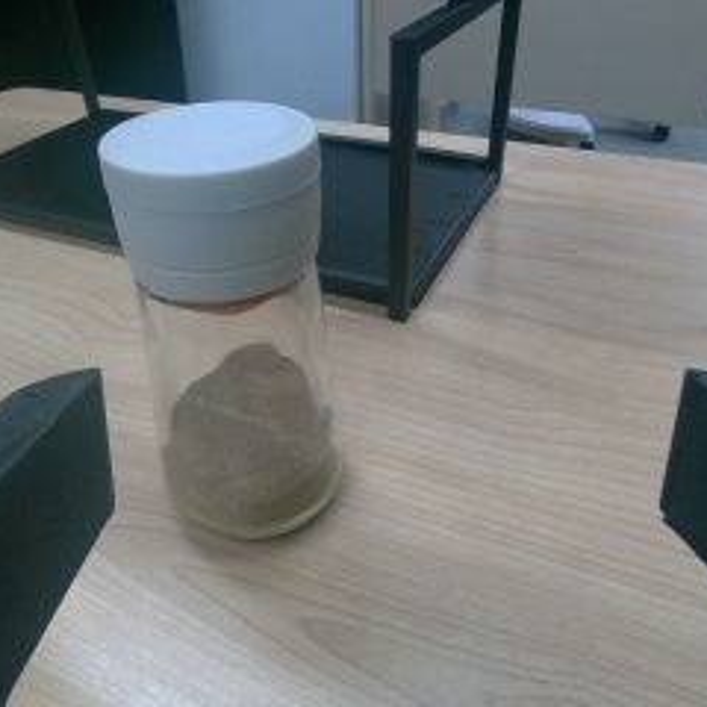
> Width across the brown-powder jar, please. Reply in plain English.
I'd put it at 51 millimeters.
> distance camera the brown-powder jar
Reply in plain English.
It's about 168 millimeters away.
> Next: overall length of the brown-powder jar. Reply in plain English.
I'd put the brown-powder jar at 135 millimeters.
